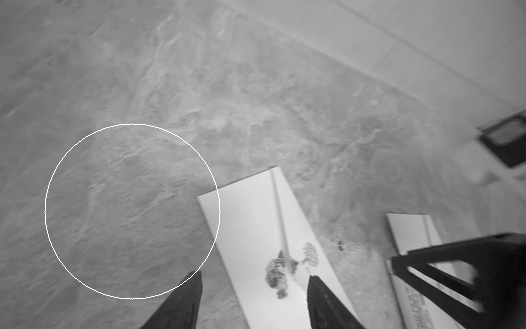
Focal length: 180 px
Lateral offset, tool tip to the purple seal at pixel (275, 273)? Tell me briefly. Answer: From here, 2.3 cm to the right.
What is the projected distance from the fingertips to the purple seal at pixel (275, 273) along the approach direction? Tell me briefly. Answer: Around 6.4 cm to go.
